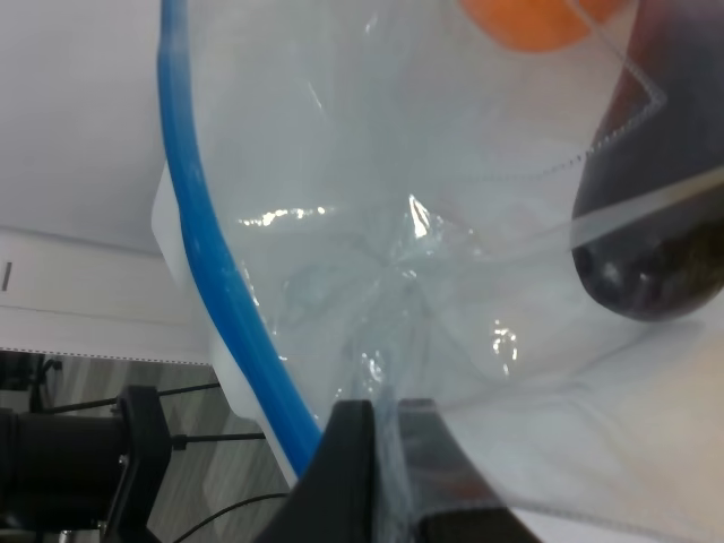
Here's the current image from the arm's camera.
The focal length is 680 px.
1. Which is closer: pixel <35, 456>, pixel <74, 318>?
The closer one is pixel <35, 456>.
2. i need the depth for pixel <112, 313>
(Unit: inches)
Roughly 63.1 inches.
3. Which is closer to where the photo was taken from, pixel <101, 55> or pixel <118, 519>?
It's pixel <118, 519>.
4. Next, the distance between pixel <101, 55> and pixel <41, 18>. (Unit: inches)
~3.0 inches
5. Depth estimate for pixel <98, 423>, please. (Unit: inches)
That's 24.8 inches.
